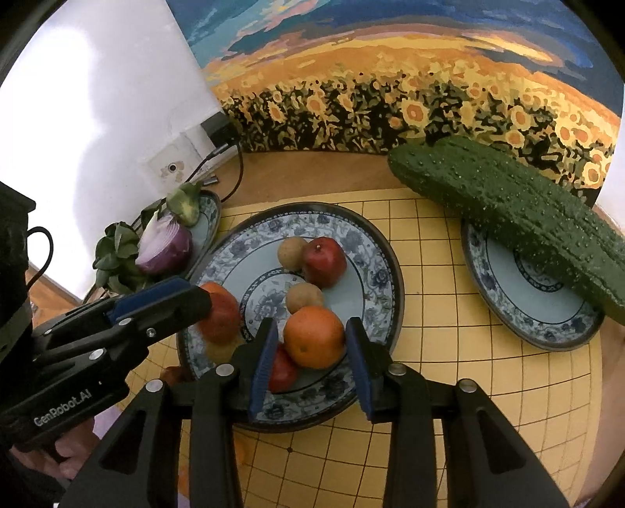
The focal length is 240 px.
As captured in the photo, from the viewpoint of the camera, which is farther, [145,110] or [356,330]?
[145,110]

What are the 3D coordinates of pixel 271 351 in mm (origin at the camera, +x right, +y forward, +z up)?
(-19, 99, -39)

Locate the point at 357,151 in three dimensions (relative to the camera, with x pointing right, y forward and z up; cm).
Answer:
(5.2, 26.0, 13.1)

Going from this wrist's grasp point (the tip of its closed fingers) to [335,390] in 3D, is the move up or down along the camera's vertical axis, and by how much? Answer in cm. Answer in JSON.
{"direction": "down", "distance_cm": 3.6}

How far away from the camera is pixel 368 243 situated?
6.53 inches

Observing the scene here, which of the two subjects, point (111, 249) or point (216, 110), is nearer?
point (111, 249)

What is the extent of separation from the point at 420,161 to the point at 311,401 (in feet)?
0.555

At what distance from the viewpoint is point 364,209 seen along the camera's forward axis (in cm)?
20.4

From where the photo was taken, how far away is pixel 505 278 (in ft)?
0.410

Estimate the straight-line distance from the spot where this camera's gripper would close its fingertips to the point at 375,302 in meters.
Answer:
0.043

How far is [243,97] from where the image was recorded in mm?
262

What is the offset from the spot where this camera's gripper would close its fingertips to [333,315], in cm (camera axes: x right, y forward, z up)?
(0.9, -0.6, 0.8)

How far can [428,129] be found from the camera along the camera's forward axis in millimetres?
189

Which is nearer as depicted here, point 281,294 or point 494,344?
point 494,344

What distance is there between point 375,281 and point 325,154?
20.0cm

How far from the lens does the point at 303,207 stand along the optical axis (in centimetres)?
20.2

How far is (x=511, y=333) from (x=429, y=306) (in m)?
0.063

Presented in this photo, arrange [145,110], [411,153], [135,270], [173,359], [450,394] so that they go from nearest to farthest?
[450,394], [411,153], [173,359], [135,270], [145,110]

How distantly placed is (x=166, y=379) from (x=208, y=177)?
0.317 meters

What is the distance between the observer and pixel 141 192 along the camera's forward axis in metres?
0.320

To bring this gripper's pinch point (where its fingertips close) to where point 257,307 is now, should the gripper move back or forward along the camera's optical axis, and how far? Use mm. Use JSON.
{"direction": "forward", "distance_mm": 48}

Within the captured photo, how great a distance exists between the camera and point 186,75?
0.239 m

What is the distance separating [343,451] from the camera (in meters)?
0.108

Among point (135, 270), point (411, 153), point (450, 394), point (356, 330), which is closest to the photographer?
point (450, 394)

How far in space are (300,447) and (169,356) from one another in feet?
0.483

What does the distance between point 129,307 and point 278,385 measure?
98 millimetres

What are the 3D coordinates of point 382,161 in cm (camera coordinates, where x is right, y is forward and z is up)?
(7.6, 24.2, 11.1)
